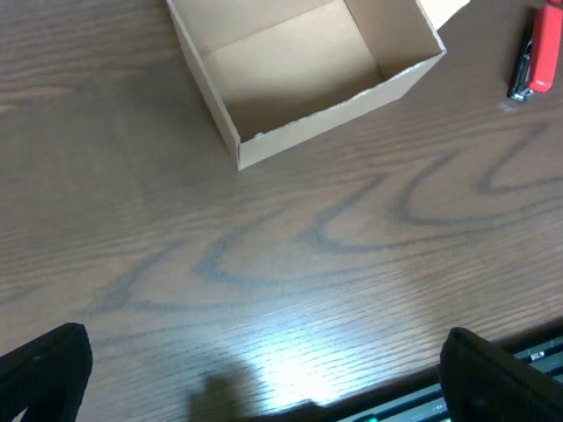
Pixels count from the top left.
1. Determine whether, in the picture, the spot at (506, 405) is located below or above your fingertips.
below
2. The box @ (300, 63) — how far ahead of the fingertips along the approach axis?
36.6cm
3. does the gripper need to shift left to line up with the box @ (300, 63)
nope
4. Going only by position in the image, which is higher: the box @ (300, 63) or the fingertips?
the box @ (300, 63)
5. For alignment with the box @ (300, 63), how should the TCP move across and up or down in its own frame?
right: 4.0cm, then up: 3.5cm
